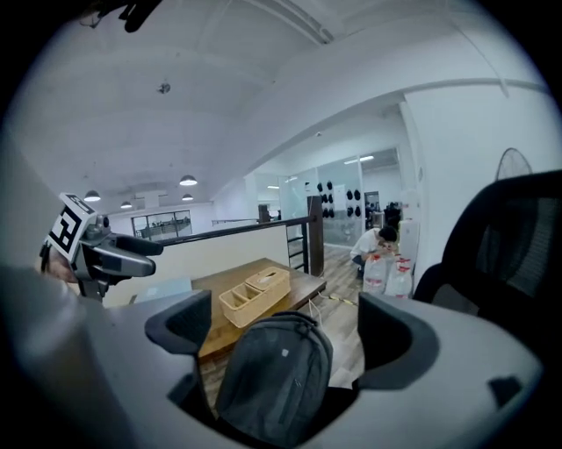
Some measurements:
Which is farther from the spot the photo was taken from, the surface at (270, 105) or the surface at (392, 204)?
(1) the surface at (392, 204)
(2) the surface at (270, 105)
1
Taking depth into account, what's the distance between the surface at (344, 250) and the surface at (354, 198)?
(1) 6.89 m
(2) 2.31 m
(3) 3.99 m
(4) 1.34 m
4
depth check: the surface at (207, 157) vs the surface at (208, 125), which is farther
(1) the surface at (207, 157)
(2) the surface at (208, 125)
1
